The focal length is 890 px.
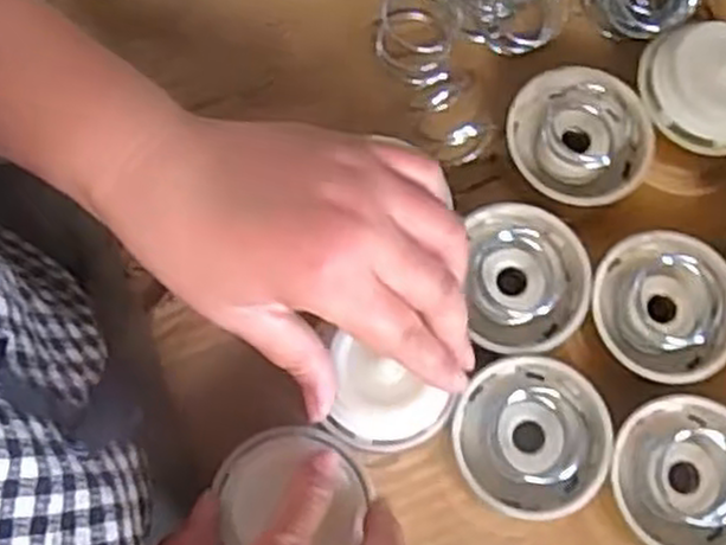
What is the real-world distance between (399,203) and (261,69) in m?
0.152

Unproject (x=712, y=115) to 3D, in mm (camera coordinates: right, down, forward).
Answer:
(159, -72, 406)

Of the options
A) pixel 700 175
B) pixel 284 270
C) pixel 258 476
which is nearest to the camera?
pixel 284 270

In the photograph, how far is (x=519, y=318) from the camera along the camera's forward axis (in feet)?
1.317

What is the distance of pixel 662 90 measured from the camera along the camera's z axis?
0.414 m

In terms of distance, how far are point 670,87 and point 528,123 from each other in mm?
66

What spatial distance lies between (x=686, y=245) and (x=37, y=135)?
27.4 centimetres

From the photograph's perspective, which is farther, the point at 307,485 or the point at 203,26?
the point at 203,26

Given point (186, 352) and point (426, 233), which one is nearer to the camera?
point (426, 233)

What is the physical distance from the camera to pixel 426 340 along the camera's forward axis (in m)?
0.336

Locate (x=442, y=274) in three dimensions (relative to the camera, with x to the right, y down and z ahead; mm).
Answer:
(30, 1, 334)

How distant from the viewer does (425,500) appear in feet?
1.303

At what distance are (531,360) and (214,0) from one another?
238 millimetres

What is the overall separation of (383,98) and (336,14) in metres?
0.055

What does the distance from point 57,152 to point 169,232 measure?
1.94 inches

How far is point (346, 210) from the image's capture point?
310 millimetres

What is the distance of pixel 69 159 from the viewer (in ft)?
1.026

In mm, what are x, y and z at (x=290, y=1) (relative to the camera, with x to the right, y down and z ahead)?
(-37, -139, 458)

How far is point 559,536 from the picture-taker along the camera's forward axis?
1.308 ft

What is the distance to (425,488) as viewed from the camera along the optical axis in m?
0.398

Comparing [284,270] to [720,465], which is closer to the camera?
[284,270]

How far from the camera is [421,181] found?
0.341m

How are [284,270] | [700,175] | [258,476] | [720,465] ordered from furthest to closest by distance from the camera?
[700,175], [720,465], [258,476], [284,270]
